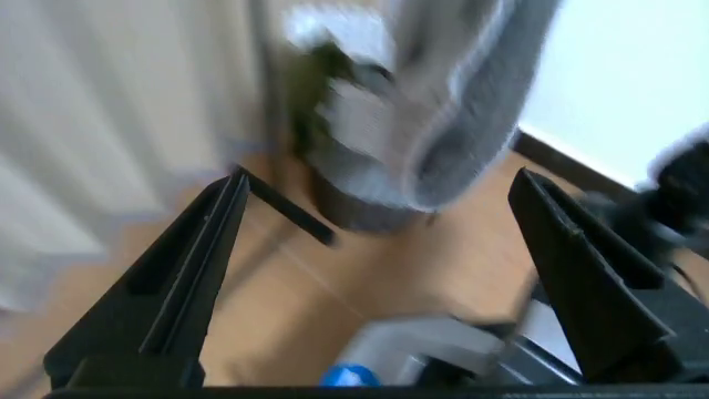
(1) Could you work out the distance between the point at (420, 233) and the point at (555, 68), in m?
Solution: My estimate is 0.630 metres.
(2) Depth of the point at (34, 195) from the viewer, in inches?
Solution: Approximately 27.5 inches.
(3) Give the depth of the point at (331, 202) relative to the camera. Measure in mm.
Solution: The point at (331, 202) sits about 946 millimetres away.
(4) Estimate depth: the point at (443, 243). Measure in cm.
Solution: Looks like 102.6 centimetres.
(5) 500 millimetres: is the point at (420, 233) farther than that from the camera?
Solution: yes
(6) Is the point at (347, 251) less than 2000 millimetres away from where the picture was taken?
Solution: yes
